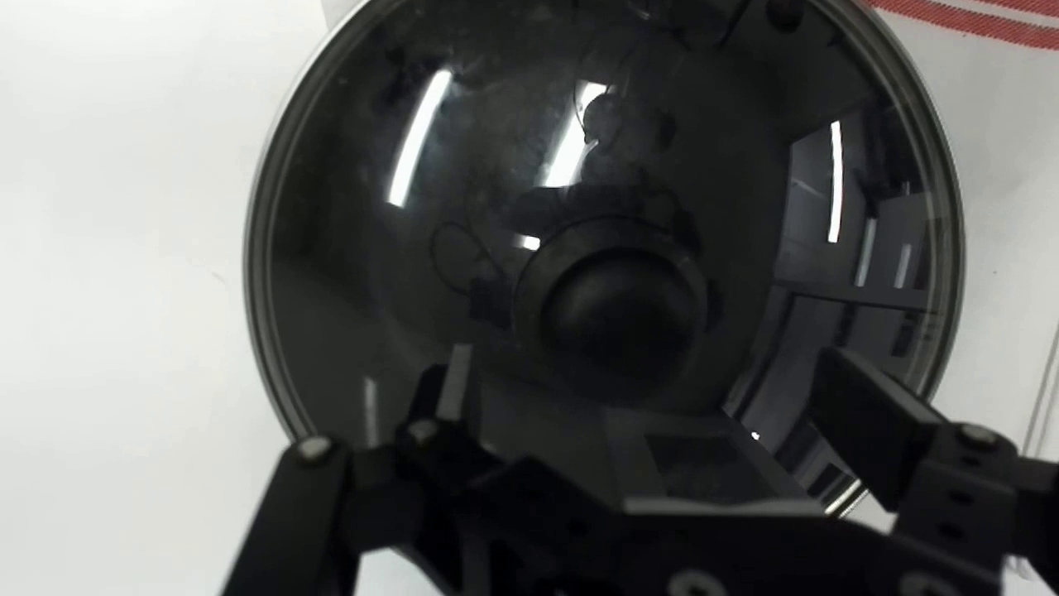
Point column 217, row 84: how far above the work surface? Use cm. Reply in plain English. It's 0.0 cm up.
